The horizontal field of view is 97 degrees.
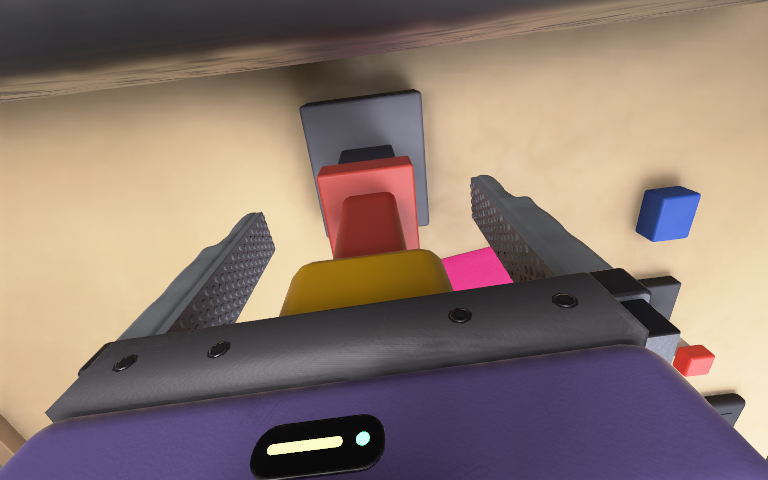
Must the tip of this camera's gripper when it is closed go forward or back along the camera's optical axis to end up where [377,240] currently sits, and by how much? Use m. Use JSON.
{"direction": "back", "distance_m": 0.041}

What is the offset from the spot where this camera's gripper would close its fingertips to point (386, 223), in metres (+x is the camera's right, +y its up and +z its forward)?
(0.009, -0.006, -0.027)

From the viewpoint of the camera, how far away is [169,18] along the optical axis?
96 mm

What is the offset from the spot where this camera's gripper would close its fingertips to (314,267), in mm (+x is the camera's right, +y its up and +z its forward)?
(-14, -22, -75)

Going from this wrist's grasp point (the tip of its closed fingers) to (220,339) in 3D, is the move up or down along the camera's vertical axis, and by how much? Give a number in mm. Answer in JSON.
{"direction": "down", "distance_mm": 35}

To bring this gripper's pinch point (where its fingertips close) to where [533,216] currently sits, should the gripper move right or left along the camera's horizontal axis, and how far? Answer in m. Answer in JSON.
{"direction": "right", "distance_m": 0.063}

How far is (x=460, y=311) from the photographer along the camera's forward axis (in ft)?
0.226

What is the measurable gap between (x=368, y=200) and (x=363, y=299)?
0.104 metres

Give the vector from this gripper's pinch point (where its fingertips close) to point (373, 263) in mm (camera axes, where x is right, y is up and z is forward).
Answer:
(5, -21, -77)

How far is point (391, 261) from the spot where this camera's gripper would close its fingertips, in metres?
0.081

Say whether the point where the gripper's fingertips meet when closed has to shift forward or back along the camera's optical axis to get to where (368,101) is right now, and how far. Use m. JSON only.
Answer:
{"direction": "forward", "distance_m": 0.089}

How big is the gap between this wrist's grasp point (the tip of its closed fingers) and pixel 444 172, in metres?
0.177

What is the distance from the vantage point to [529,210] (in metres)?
0.129

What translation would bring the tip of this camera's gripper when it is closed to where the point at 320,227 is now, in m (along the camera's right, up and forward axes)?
(-0.059, 0.000, 0.174)

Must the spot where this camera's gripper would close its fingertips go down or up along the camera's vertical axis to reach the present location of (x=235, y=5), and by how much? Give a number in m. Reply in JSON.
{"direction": "up", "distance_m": 0.051}

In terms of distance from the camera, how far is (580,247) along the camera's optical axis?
0.102m

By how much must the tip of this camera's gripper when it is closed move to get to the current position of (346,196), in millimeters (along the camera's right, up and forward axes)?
(-14, 12, 14)

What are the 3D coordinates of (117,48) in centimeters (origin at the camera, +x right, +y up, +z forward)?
(-8.0, 5.7, 10.2)

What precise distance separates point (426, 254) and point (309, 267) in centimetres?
3.8
